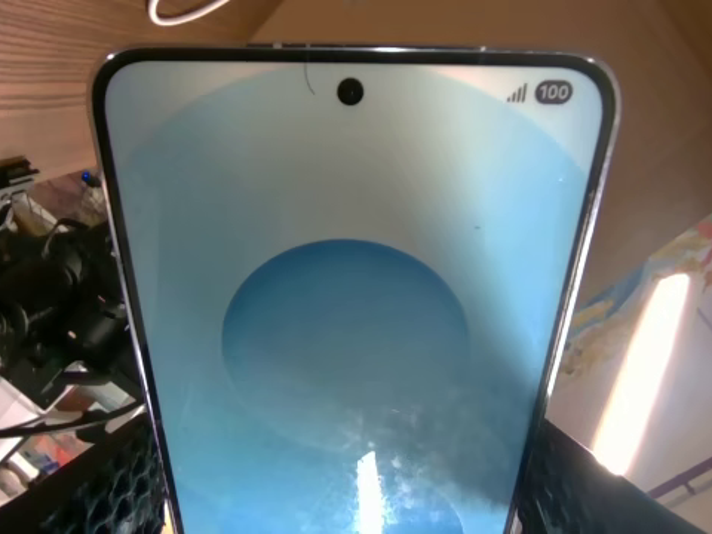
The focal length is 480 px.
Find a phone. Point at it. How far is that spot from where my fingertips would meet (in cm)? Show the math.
Where the fingertips would meet: pixel (338, 438), depth ≈ 9.5 cm
Phone: pixel (353, 186), depth ≈ 7.1 cm
Forward = object depth - fingertip depth = 7.1 - 9.5 = -2.4 cm
Right of the fingertips ≈ 0.2 cm
Down from the fingertips ≈ -4.6 cm
Straight-line distance = sqrt(forward^2 + right^2 + down^2) = sqrt((-2.4)^2 + 0.2^2 + (-4.6)^2) = 5.2 cm
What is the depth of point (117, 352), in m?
0.415
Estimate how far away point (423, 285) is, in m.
0.077
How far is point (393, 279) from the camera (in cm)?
7.7
